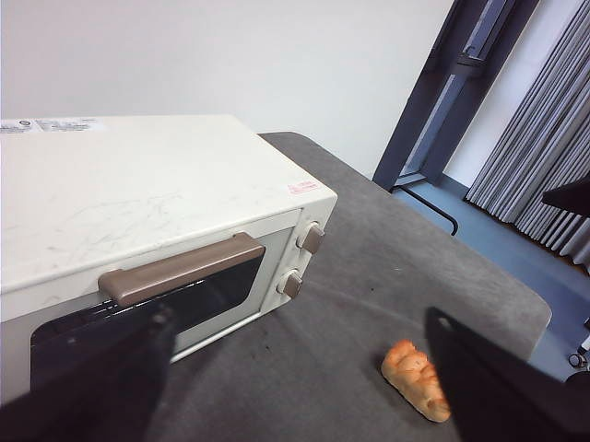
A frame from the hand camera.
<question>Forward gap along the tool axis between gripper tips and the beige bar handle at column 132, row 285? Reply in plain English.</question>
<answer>In the pointing direction, the distance still to close between the jaws and the beige bar handle is 14.6 cm.</answer>
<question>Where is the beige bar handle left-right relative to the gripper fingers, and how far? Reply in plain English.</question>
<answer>Relative to the jaws, the side-to-side position of the beige bar handle is 11.6 cm to the left.</answer>
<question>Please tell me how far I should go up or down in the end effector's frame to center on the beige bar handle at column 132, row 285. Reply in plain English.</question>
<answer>The up/down move of the end effector in its own frame that lines it up with the beige bar handle at column 132, row 285 is 6.9 cm down.</answer>
